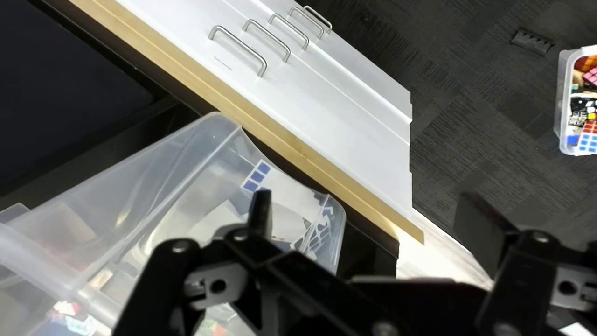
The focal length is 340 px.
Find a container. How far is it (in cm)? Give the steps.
Pixel: (571, 119)
Edges: (575, 49), (575, 155)
Apparent size = 155 - 49 = 106 px
Physical size ~ 32.8 cm
Distance = focal length * physical size / apparent size = 340 * 32.8 / 106 = 105.2 cm
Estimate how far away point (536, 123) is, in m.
1.206
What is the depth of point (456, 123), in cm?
128.2
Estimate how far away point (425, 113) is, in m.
1.294
